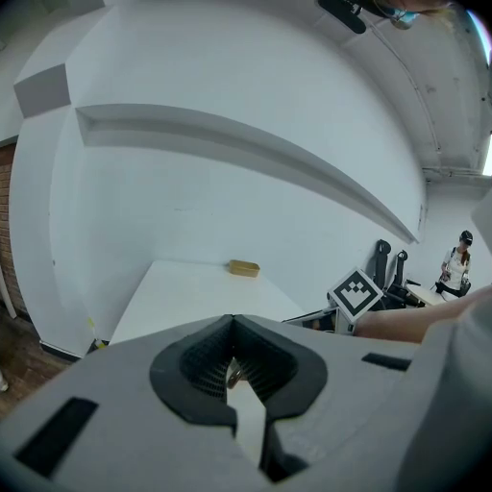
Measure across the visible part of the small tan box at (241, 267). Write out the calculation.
True size ≈ 16.1 cm
Edge pixels: (229, 266), (259, 270)
Apparent size = √((259 − 229)² + (270 − 266)²) = 30 px
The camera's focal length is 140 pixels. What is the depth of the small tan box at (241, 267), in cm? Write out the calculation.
Distance = focal length × true size ÷ apparent size = 140 × 16.1 ÷ 30 = 75.1 cm
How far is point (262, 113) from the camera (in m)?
0.564
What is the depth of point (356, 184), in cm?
85.9
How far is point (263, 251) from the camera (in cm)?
90.7
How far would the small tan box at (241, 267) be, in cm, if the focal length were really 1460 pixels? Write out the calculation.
Distance = focal length × true size ÷ apparent size = 1460 × 16.1 ÷ 30 = 783.5 cm
